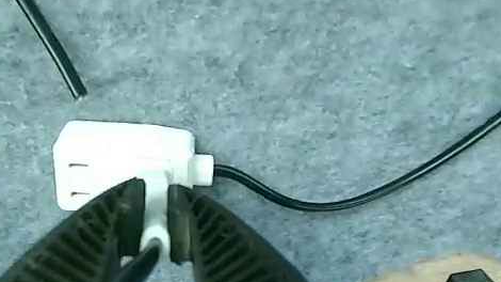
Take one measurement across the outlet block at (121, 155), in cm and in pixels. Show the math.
True size ≈ 4.9 cm
Opposite edges: (55, 168), (194, 143)
Size in pixels = sqrt((194 - 55)^2 + (168 - 143)^2) = 141 px
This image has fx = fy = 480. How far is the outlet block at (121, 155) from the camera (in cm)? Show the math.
Distance = focal length * true size / size in pixels = 480 * 4.9 / 141 = 16.7 cm
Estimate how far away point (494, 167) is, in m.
0.183
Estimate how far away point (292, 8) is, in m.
0.161
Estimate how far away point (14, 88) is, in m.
0.176
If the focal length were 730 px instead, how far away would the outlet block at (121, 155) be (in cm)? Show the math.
Distance = focal length * true size / size in pixels = 730 * 4.9 / 141 = 25.4 cm
